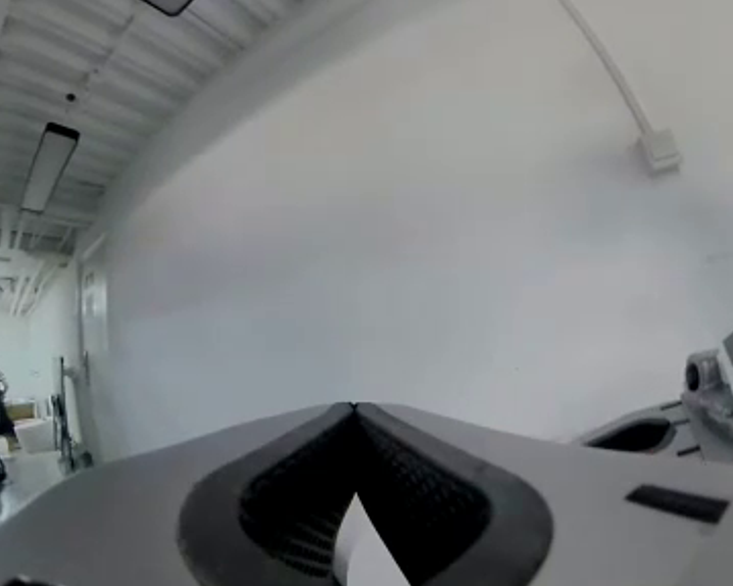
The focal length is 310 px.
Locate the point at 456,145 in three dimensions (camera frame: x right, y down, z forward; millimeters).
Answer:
(239, -381, 734)

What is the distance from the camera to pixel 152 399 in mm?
1511

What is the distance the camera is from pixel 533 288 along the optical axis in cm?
66.1

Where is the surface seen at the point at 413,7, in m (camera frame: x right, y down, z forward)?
(0.169, -0.944, 0.768)

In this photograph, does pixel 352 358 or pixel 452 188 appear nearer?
pixel 452 188

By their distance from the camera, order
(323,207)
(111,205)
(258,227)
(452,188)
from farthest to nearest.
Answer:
1. (111,205)
2. (258,227)
3. (323,207)
4. (452,188)

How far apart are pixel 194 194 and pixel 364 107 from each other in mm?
937

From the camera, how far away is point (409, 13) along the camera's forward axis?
777 millimetres

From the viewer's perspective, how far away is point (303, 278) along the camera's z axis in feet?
3.179

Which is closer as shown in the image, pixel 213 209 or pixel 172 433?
pixel 213 209

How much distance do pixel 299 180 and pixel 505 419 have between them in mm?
932

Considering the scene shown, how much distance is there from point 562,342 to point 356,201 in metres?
0.655

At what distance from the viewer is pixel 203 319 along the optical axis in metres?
1.239

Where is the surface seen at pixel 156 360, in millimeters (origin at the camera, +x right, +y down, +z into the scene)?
(-1131, 391, 1470)

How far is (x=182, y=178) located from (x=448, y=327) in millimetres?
1462

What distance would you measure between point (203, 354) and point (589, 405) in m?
1.361

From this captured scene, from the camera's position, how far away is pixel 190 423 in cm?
130.8

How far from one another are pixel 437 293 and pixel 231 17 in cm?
149.1

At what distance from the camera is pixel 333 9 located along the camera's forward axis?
922mm

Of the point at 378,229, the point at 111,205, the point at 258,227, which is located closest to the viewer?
the point at 378,229

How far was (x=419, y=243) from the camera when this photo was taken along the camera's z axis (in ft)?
2.583

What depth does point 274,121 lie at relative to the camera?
1.050 meters

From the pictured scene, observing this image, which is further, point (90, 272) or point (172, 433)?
point (90, 272)
